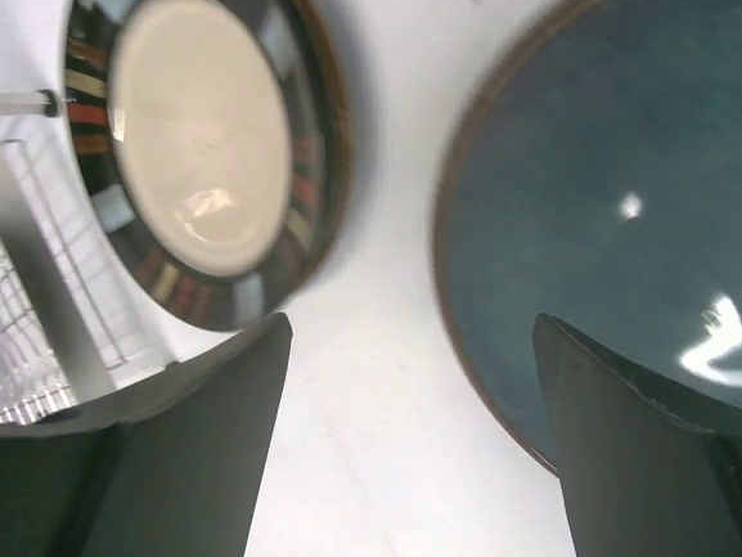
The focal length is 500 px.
Does dragging the teal glazed plate @ (633, 184) leftward take it away from the middle of the image?
Answer: no
For someone behind the camera facing the same way, is the round dark-rimmed cream plate @ (207, 108) on their right-hand side?
Answer: no
